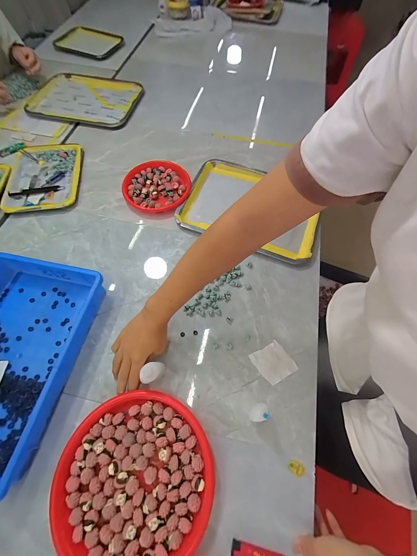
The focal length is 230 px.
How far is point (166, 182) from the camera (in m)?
0.59
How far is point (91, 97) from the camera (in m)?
0.75
